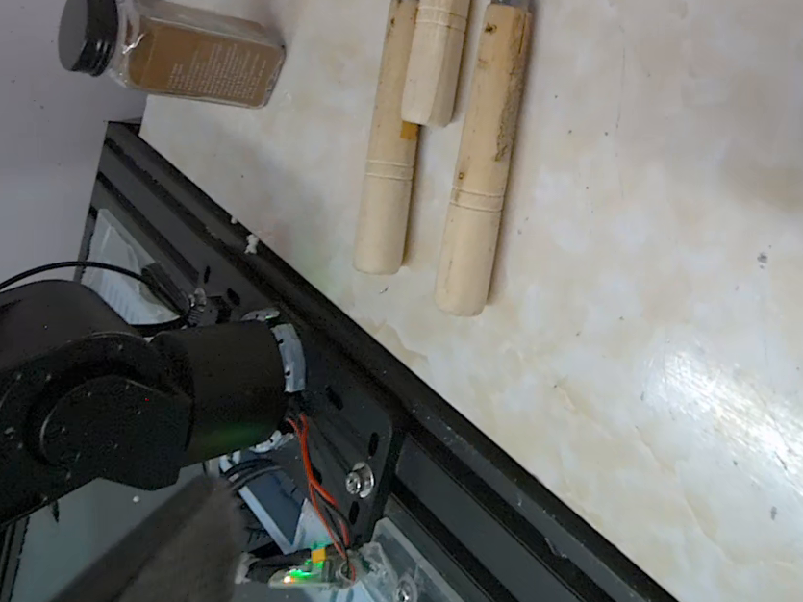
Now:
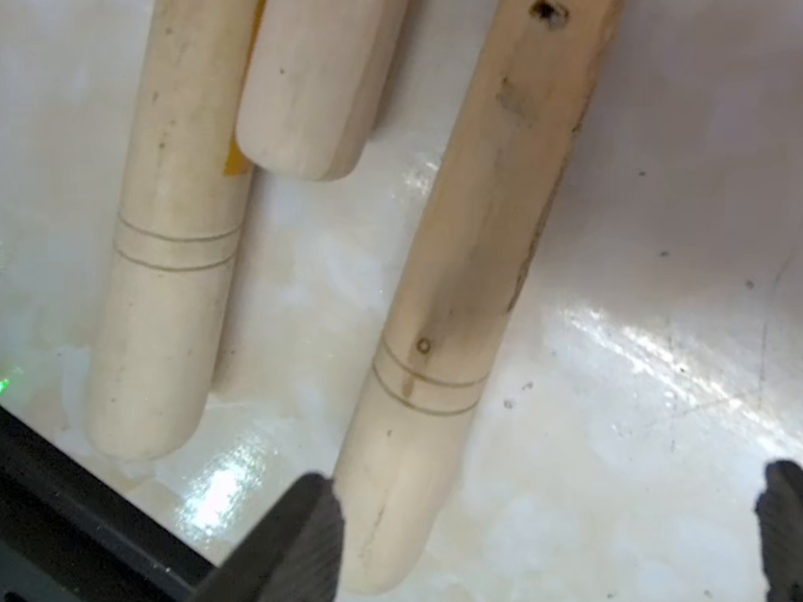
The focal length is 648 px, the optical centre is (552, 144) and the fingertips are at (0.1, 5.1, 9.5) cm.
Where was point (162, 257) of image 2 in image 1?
[377, 172]
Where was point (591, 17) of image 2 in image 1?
[506, 26]
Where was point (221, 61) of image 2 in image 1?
[397, 89]
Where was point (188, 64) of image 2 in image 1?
[386, 92]
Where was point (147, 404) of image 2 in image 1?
[373, 242]
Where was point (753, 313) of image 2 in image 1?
[610, 147]
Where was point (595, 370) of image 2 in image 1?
[551, 200]
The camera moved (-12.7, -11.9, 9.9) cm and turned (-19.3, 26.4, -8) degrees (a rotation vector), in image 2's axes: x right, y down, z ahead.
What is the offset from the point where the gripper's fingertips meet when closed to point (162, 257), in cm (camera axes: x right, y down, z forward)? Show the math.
Match in image 1: (377, 172)
Lens distortion: small
Corrected for the turn = (377, 172) rotated by (19.3, -26.4, 8) degrees = (-34, -143)
Shift in y = -143 − 257 = -400 px
Pixels from centre = -143 − 144 = -287 px
Depth = (focal length × move down − pixels from centre × move ahead) ÷ shift = (648 × (-11.9) − (-287) × 9.9) ÷ (-400) = (-7711.2 − (-2841.3)) ÷ (-400) = -4869.9 ÷ (-400) = 12.2 cm
Right of the camera = (x − centre x) × depth ÷ focal length = (162 − 552) × 12.2 ÷ 648 = -7.3 cm
Down from the camera = (y − centre y) × depth ÷ focal length = (257 − 144) × 12.2 ÷ 648 = 2.1 cm
Offset = (right, down, depth) − fingertips = (-7.3, 2.1, 12.2) − (0.1, 5.1, 9.5) = (-7.4, -3.0, 2.7) cm
Is that point where the fingertips would close? no
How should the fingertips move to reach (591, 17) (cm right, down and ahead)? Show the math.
Match in image 1: (506, 26)
Lens distortion: small
Corrected for the turn = (506, 26) rotated by (19.3, -26.4, 8) degrees = (178, -304)
Shift in x = 178 − 591 = -413 px
Pixels from centre = 178 − 552 = -374 px
Depth = (focal length × move right − pixels from centre × move ahead) ÷ shift = (648 × (-12.7) − (-374) × 9.9) ÷ (-413) = (-8229.6 − (-3702.6)) ÷ (-413) = -4527 ÷ (-413) = 11.0 cm
Right of the camera ≈ 0.7 cm
Down from the camera ≈ -2.0 cm
Offset = (right, down, depth) − fingertips = (0.7, -2.0, 11.0) − (0.1, 5.1, 9.5) = (0.6, -7.1, 1.5) cm
Is that point where the fingertips would close? no
